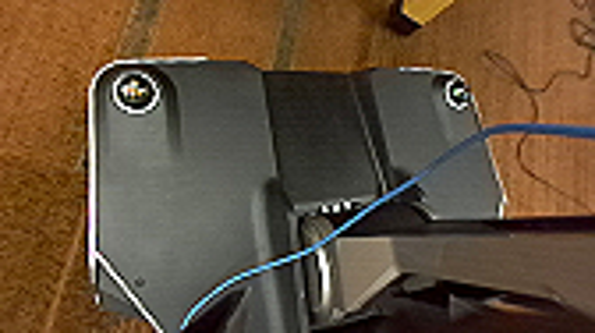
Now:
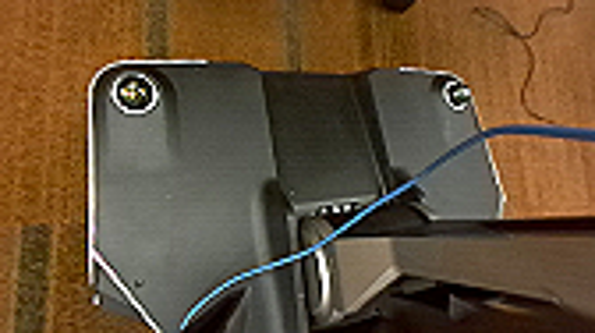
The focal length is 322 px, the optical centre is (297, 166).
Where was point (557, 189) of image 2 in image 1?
hidden
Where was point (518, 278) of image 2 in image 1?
on the gripper
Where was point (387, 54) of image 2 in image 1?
hidden
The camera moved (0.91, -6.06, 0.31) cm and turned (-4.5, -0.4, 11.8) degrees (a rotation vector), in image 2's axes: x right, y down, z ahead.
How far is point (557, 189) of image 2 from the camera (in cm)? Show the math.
Same point in image 1: hidden, so can't triangulate
Depth by eye ≈ 106.2 cm
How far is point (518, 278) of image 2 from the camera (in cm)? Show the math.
Same point in image 1: it moves with the camera, so can't triangulate
Depth by eye ≈ 17.8 cm
